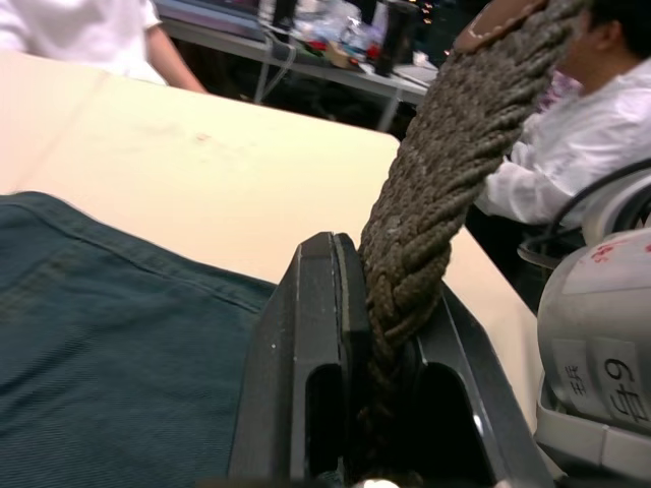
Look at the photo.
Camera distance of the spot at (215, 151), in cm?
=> 44.1cm from the camera.
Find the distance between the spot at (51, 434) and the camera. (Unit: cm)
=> It's roughly 16.1cm from the lens.
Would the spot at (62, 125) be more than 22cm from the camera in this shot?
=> yes
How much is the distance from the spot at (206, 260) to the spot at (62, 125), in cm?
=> The distance is about 24.6cm.
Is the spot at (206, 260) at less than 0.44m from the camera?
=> yes
